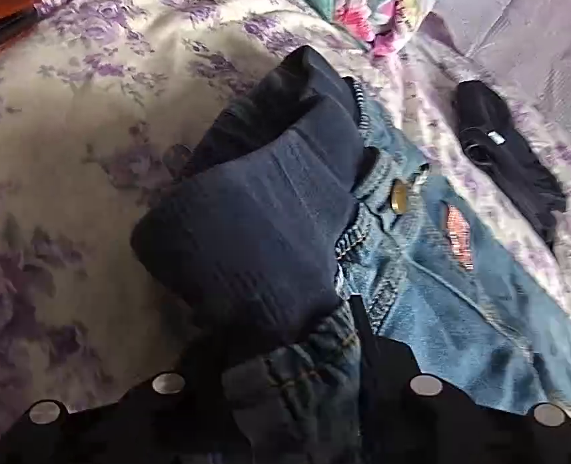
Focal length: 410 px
Distance (the dark ribbed waistband at column 252, row 236, the small dark garment at column 505, row 150):
0.543 metres
farther target (the small dark garment at column 505, row 150, the spot at pixel column 123, row 201):
the small dark garment at column 505, row 150
estimated depth of the dark ribbed waistband at column 252, row 236:
0.099 metres
the spot at pixel column 398, row 421 distance from viewpoint:
0.075 metres
distant one of the spot at pixel column 562, row 422, the spot at pixel column 380, row 354:
the spot at pixel column 380, row 354
the spot at pixel column 297, row 377 depth from viewpoint:
0.083 metres
3D dist the spot at pixel column 380, row 354 to the spot at pixel column 123, row 201:
0.095 metres
the spot at pixel column 94, row 319 vs the spot at pixel column 107, row 122 nearer:
the spot at pixel column 94, row 319
